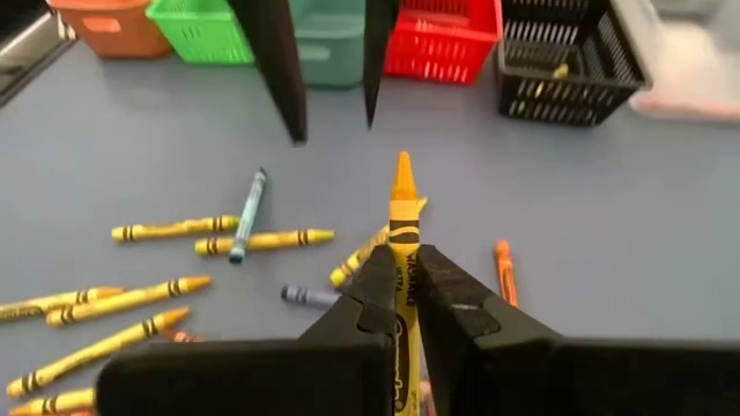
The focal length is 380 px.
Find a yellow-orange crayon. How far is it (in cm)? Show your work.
Location: (140, 231)
Edges: (111, 235), (239, 221)
Span in pixels = sqrt((239 - 111)^2 + (235 - 221)^2) = 129 px
Actual span: about 8.6 cm
Depth = focal length * actual span / span in pixels = 380 * 8.6 / 129 = 25.3 cm
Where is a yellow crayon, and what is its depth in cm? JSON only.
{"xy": [180, 287], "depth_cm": 23.2}
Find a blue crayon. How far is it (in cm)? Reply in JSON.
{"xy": [237, 253], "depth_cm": 23.4}
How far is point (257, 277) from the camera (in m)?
0.242
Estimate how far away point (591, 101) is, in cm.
29.7
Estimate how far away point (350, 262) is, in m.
0.242
